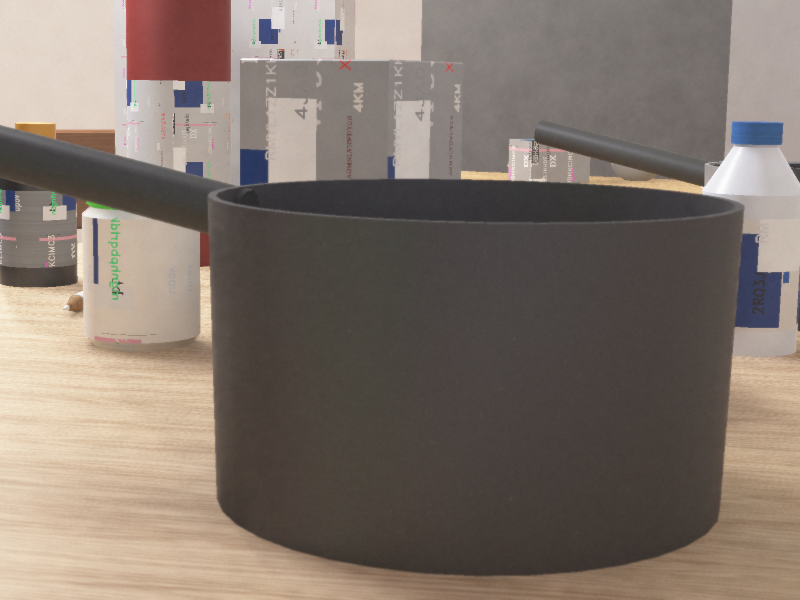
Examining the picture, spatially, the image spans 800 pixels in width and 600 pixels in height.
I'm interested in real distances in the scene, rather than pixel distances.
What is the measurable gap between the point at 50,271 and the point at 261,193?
1.725 ft

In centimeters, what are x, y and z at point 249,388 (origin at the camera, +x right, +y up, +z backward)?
(-5.2, -3.1, -48.9)

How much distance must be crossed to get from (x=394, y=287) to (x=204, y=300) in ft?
1.926

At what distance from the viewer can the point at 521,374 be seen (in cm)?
44.8

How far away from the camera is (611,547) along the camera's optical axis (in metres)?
0.469

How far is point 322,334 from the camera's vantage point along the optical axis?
1.511ft

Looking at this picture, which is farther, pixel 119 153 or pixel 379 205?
pixel 119 153

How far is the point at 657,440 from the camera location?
1.547ft

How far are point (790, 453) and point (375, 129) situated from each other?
253mm

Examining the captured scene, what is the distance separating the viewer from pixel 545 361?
448mm

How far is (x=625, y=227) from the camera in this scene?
44.9 centimetres

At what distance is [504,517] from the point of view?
45.6 cm

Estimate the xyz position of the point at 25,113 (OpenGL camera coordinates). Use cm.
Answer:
(-109.8, 54.7, -415.9)

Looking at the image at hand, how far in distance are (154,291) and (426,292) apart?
15.73 inches

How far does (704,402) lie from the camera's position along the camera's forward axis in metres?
0.489

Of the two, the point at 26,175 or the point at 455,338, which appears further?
the point at 26,175

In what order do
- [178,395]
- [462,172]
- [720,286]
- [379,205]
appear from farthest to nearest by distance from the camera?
1. [462,172]
2. [178,395]
3. [379,205]
4. [720,286]
